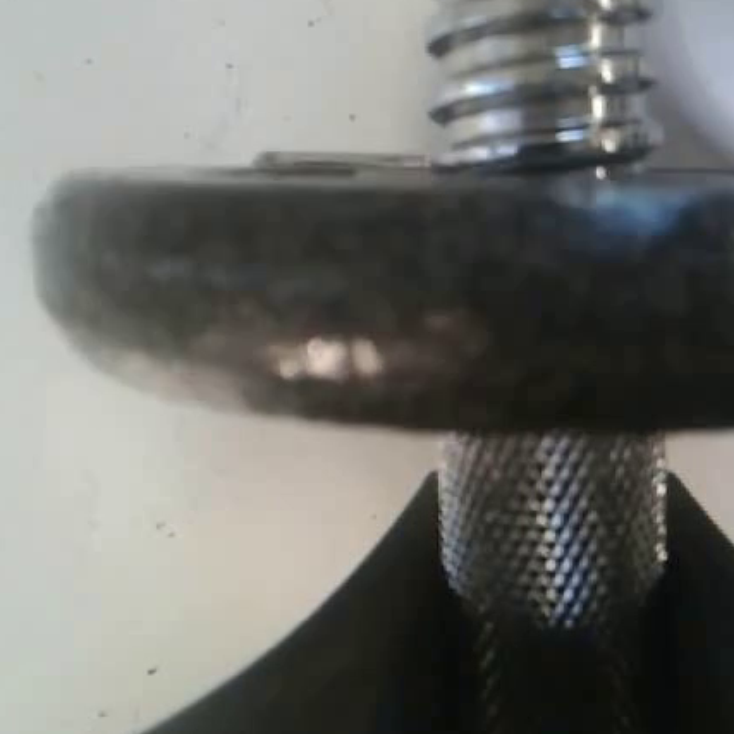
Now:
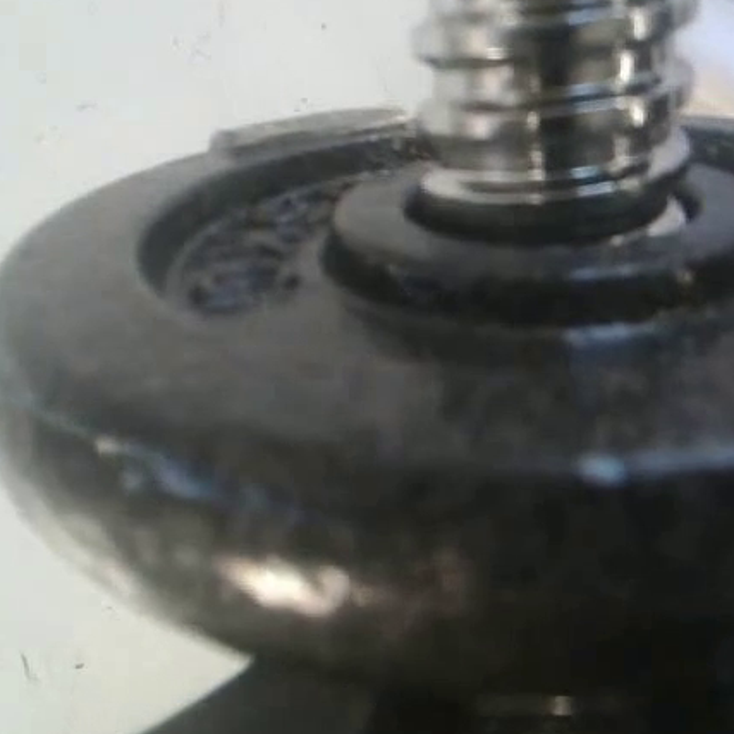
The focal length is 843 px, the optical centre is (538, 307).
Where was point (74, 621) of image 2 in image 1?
out of view
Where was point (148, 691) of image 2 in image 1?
out of view
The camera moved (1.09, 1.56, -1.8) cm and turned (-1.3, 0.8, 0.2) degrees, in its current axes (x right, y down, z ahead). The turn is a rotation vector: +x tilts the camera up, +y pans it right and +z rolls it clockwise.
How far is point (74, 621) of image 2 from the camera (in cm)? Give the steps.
In image 1: out of view, so can't triangulate
Depth by eye: about 16.3 cm
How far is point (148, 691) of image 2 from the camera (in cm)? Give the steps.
In image 1: out of view, so can't triangulate
Depth by eye: about 16.6 cm
